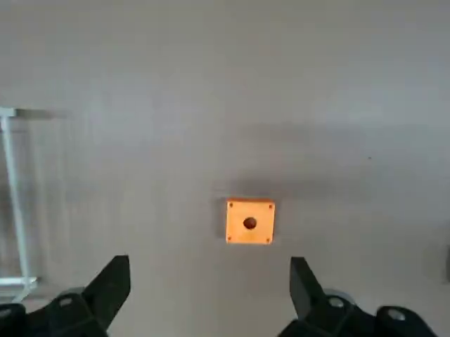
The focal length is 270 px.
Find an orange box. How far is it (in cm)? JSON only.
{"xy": [250, 217], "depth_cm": 45.7}
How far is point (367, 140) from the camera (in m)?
0.46
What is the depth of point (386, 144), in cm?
46.6
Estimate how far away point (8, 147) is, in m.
0.45
